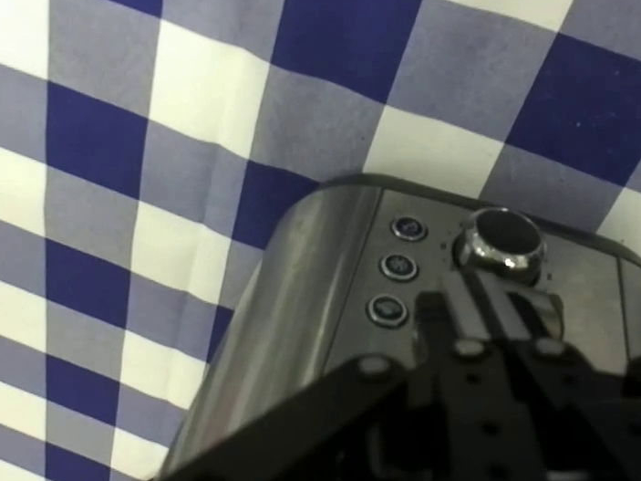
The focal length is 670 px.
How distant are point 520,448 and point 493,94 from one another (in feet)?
0.501

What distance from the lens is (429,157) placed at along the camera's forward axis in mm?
241

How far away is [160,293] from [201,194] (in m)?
0.064

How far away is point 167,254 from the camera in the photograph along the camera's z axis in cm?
30.4

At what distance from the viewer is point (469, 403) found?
0.106 m

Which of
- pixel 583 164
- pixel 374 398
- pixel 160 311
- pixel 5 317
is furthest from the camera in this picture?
pixel 5 317

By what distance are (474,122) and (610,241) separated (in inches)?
2.45

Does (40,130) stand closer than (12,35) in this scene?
No

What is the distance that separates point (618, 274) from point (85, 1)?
0.684 ft

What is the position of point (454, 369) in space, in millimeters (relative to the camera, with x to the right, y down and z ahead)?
(25, 24, 122)

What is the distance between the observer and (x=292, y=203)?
0.883 ft

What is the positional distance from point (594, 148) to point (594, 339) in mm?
72

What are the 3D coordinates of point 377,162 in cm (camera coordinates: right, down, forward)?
(2.1, -2.9, 24.8)

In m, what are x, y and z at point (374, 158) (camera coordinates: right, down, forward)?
(0.020, -0.030, 0.247)

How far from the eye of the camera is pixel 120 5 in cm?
24.5

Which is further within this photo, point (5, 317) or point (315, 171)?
point (5, 317)

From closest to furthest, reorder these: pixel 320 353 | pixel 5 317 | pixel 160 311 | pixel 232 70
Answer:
pixel 320 353, pixel 232 70, pixel 160 311, pixel 5 317

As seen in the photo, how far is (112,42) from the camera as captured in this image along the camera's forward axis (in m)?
0.254

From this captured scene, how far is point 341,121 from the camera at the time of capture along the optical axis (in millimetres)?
244

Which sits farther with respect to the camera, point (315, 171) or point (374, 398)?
point (315, 171)

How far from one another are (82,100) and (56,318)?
0.428 feet

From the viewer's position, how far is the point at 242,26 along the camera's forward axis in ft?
0.772

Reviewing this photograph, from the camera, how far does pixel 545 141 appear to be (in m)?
0.225
